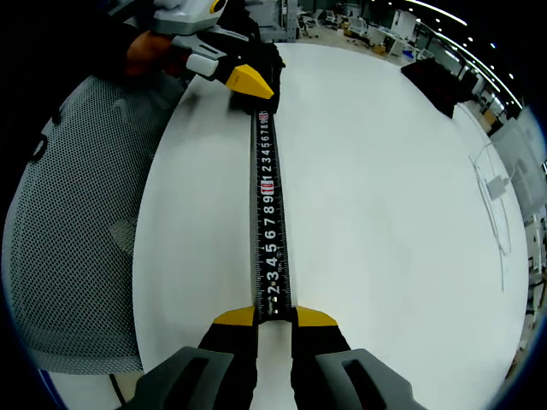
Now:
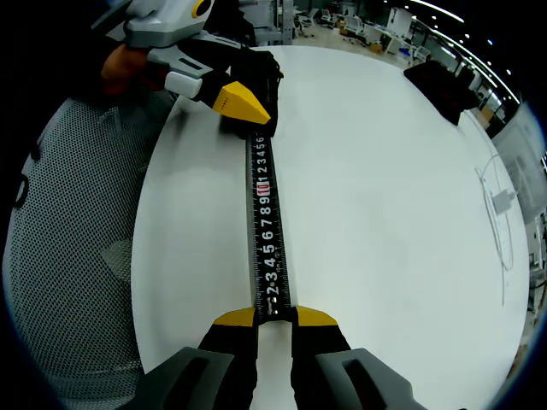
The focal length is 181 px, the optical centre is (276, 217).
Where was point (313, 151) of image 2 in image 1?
[311, 127]
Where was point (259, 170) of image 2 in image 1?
[263, 136]
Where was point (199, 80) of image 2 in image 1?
[216, 61]
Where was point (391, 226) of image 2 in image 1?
[384, 192]
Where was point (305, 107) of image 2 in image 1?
[305, 93]
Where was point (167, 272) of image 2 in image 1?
[171, 225]
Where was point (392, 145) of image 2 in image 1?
[385, 127]
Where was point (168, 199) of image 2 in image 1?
[179, 163]
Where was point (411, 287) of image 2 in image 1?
[407, 250]
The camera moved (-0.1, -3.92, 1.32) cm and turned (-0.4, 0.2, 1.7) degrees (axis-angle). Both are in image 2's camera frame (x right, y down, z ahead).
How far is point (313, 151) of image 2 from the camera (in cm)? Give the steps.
Same point in image 1: (311, 127)
Lens distortion: too large to triangulate
Depth by eye ~ 17.4 cm
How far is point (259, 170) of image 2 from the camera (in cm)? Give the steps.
Same point in image 1: (263, 136)
Lens distortion: too large to triangulate
Depth by eye ~ 14.9 cm
